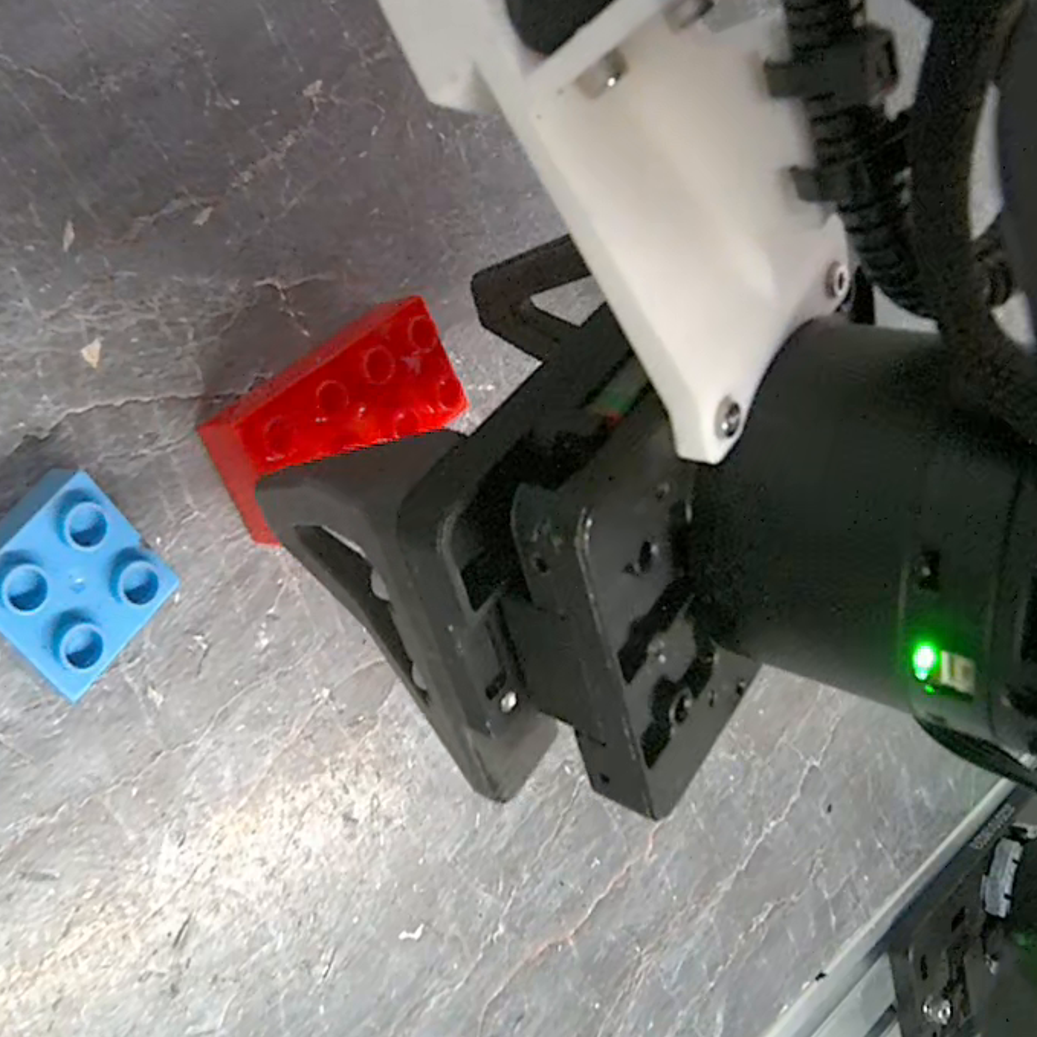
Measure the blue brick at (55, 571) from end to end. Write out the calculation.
Real span ≈ 3.4 cm
Opposite edges: (2, 520), (130, 642)
Span in the image = sqrt((130 - 2)^2 + (642 - 520)^2) = 177 px
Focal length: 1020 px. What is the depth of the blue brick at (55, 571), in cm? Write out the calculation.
Depth = focal length * real span / span in the image = 1020 * 3.4 / 177 = 19.6 cm
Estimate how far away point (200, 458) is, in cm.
24.2
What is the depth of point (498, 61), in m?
0.146
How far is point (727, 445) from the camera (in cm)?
15.9
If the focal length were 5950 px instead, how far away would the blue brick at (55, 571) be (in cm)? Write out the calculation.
Depth = focal length * real span / span in the image = 5950 * 3.4 / 177 = 114.3 cm
